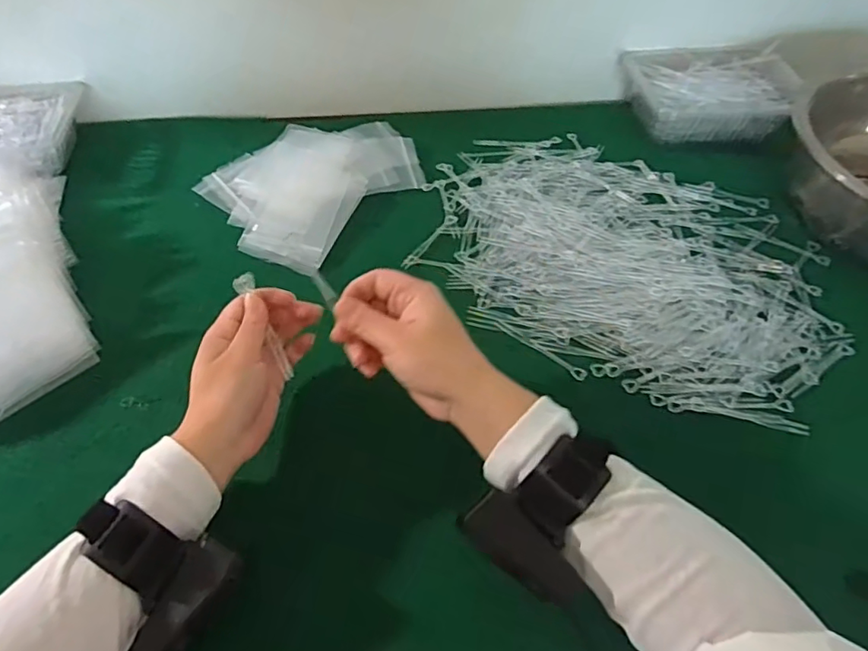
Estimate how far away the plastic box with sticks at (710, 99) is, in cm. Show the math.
Edges: (623, 94), (801, 89)
Real size ≈ 20.4 cm
Size in the image = √((801 - 623)² + (94 - 89)²) = 178 px
Focal length ≈ 570 px
Depth = focal length · real size / size in the image = 570 · 20.4 / 178 = 65.3 cm
